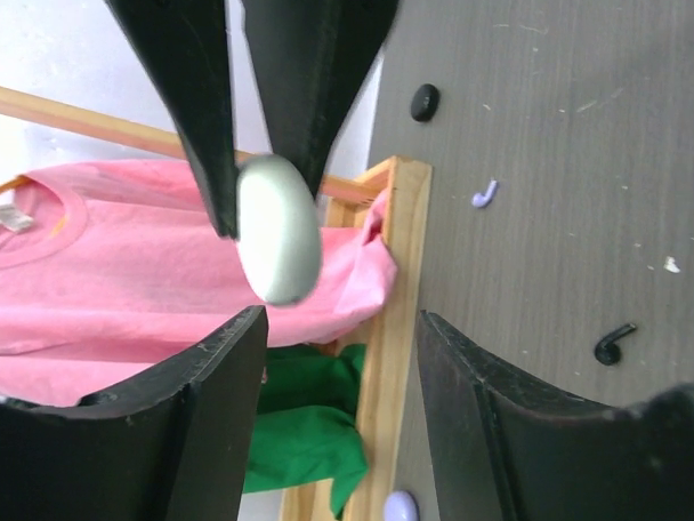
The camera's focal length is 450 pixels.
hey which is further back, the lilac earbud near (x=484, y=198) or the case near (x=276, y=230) the lilac earbud
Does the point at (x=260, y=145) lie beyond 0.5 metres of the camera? yes
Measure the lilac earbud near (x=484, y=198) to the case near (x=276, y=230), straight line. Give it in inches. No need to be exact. 14 inches
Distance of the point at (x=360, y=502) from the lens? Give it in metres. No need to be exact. 0.49 metres
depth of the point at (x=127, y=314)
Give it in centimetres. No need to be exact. 41 centimetres
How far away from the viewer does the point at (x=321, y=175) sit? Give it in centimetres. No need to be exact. 14 centimetres
